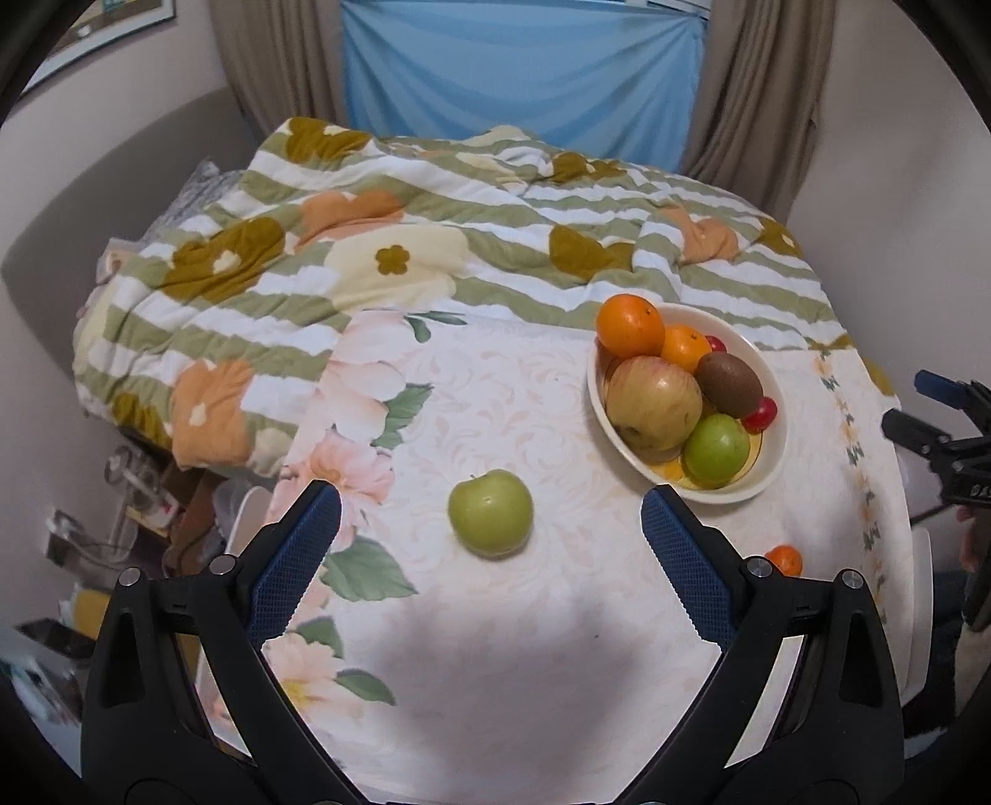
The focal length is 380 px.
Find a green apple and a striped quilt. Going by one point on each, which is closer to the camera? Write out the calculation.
Green apple: pixel (490, 509), depth: about 21.8 cm
Striped quilt: pixel (208, 345), depth: about 59.6 cm
Depths: 21.8 < 59.6
Closer: green apple
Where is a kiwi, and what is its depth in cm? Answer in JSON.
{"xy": [728, 381], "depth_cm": 24.6}
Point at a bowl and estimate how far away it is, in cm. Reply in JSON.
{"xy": [768, 445], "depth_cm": 27.1}
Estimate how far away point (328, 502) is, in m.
0.10
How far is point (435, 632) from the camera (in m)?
0.21
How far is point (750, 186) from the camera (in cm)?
109.1
